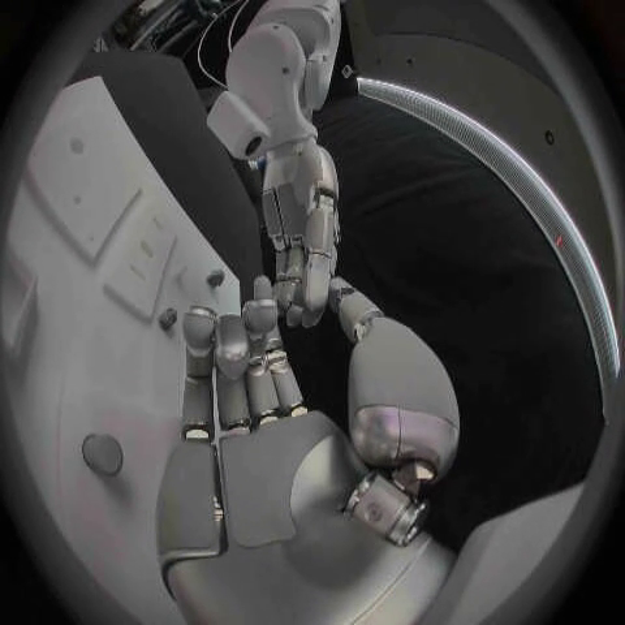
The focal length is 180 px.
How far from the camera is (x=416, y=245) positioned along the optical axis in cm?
69.1

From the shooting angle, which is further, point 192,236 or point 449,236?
point 449,236

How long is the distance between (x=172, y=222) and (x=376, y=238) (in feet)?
2.608

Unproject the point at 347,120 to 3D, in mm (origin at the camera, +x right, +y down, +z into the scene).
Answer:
(384, -1477, 1289)

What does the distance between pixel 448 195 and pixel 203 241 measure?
45.32 inches

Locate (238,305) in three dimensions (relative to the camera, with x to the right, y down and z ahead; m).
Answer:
(-0.127, -0.009, 0.311)

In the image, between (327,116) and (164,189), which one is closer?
(164,189)

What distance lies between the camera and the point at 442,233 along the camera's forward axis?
0.664 meters

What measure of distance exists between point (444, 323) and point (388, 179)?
0.749 metres

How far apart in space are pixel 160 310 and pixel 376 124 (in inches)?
71.67

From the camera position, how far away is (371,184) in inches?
35.32

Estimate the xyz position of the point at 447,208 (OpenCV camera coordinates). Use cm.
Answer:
(74.2, -43.5, 69.4)

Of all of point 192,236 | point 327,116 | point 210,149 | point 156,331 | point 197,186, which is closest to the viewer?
point 156,331

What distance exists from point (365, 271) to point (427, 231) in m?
0.371

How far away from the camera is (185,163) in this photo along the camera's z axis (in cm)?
23.3

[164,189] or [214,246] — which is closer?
[164,189]

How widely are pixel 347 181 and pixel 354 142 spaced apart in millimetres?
450

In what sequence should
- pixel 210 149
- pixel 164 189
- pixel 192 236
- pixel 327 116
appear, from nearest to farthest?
pixel 164 189
pixel 192 236
pixel 210 149
pixel 327 116

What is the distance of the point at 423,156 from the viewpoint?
2.820ft

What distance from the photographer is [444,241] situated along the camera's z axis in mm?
648

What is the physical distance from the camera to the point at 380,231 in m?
0.773

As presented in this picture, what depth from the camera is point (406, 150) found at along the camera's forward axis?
922mm

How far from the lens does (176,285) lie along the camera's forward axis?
0.555 feet
